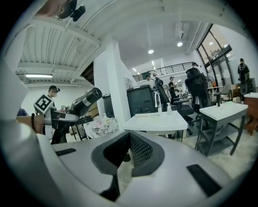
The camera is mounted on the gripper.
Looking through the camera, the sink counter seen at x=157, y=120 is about 701 mm away.
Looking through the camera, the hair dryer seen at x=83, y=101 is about 203 mm away.
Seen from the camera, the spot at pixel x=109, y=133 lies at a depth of 904 mm.
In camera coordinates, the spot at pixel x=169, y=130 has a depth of 495 mm.
